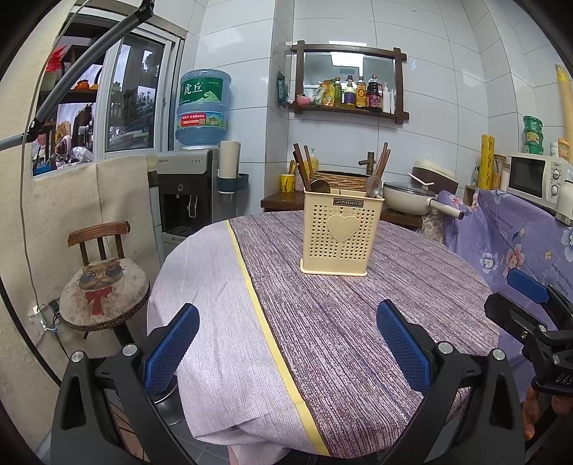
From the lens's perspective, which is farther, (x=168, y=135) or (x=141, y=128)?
(x=168, y=135)

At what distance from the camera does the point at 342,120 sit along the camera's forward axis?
122.5cm

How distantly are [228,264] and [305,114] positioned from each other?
123.8cm

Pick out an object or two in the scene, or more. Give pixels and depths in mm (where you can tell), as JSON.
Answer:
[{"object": "cream perforated utensil holder", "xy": [338, 236], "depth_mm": 380}, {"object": "wooden chair", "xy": [102, 286], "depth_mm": 447}, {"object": "water dispenser", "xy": [193, 193]}, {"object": "round table", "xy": [358, 322], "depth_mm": 286}]

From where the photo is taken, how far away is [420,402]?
5.97 inches

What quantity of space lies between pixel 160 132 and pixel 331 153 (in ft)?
3.38

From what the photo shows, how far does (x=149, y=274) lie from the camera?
970 mm

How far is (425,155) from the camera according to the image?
1.15m

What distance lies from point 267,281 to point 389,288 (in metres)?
0.22

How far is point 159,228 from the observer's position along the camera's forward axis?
100.5 cm

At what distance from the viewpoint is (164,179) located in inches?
35.45

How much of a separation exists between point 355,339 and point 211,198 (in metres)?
0.84

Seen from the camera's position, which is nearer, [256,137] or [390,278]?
[390,278]

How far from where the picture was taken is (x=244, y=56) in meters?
0.86

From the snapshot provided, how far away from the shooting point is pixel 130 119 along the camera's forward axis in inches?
29.48

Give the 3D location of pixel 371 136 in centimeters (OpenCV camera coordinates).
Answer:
(53.7, -66.1, 121.2)

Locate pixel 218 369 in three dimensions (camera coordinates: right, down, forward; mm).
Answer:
(-75, 140, 201)

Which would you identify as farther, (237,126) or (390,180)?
(390,180)
